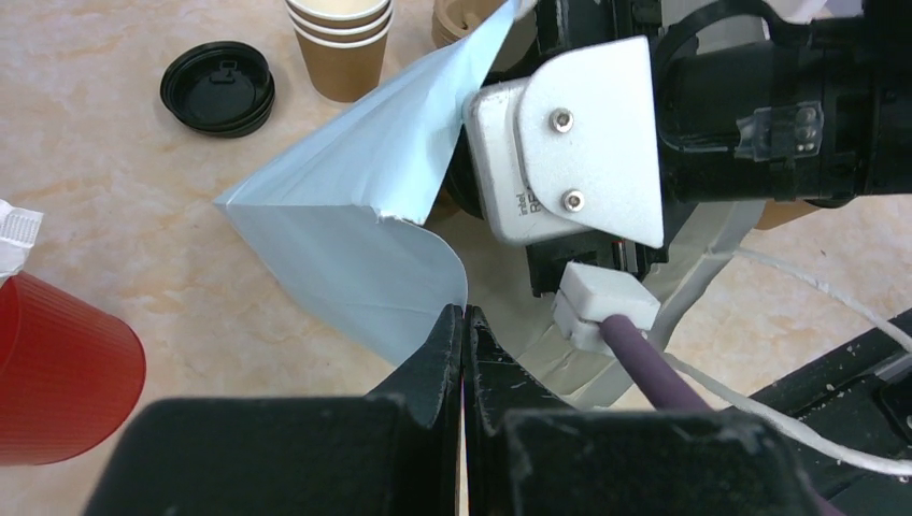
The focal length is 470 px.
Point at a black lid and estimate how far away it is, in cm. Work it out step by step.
Position in the image: (216, 81)
Opposite edges: (160, 89), (273, 89)
Apparent size = 273 - 160 = 113 px
True size ≈ 9.5 cm
Distance from the camera = focal length * true size / apparent size = 470 * 9.5 / 113 = 39.5 cm
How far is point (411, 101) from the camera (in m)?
0.140
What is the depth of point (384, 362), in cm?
36.9
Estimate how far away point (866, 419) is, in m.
0.421
